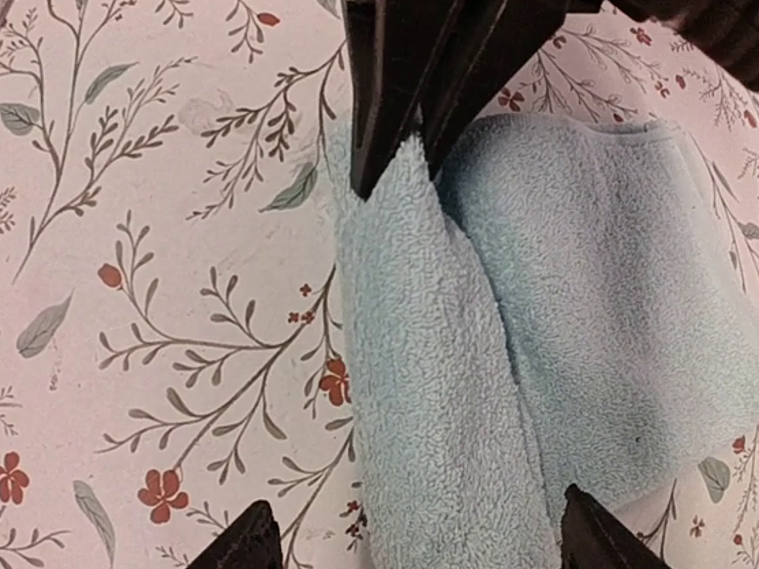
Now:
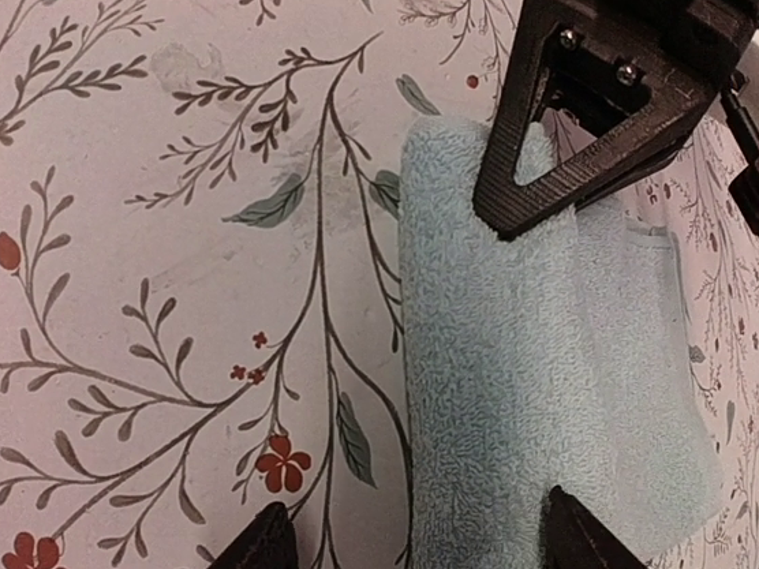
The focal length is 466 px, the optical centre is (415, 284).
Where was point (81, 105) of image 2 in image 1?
[137, 163]
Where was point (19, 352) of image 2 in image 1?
[132, 340]
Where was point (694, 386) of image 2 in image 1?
[757, 264]
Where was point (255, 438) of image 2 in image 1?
[315, 365]
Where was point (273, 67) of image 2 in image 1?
[271, 90]
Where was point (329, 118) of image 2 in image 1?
[325, 113]
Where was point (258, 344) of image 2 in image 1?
[305, 293]
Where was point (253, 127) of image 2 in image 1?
[266, 139]
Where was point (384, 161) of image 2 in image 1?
hidden
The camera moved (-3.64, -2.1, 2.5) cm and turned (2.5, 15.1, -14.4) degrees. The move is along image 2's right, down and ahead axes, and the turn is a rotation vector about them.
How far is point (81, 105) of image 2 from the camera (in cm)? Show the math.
In image 1: (137, 163)
Lens distortion: too large to triangulate
Estimated depth ≈ 10.0 cm
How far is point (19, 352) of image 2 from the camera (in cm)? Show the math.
In image 1: (132, 340)
Lens distortion: too large to triangulate
Estimated depth ≈ 8.3 cm
